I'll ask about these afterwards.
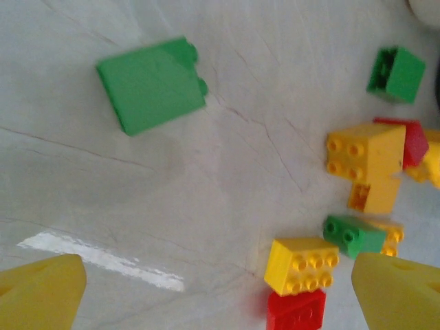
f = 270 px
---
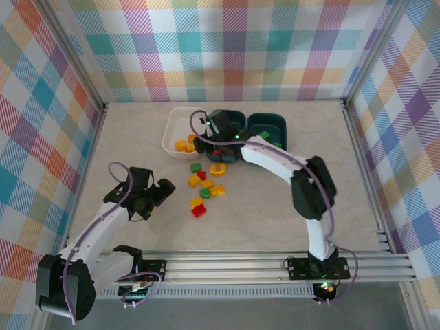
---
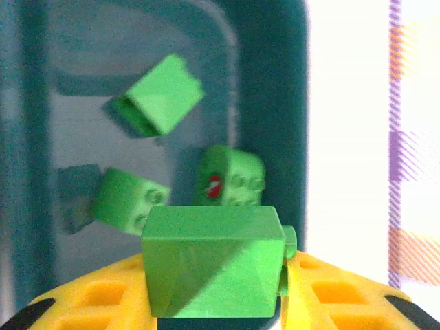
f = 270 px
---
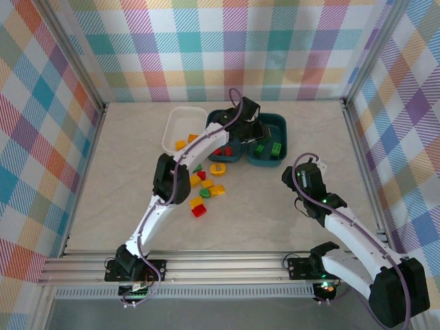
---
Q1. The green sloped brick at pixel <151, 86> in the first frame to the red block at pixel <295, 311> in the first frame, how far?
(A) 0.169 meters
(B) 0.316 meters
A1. A

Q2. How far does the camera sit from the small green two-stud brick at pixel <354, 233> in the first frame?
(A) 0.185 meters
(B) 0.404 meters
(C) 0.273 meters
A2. A

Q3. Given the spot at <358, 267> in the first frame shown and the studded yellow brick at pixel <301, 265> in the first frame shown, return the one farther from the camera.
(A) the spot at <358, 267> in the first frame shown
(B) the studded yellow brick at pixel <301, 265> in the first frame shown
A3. B

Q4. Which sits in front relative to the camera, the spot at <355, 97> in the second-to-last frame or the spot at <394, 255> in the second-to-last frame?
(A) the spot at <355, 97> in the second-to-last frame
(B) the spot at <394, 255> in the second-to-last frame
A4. A

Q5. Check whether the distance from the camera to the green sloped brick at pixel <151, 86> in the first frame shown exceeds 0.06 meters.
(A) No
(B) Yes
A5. B

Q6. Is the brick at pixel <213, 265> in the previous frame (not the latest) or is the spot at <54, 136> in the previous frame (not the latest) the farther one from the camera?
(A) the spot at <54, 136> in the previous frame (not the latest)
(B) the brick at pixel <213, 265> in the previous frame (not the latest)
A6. A

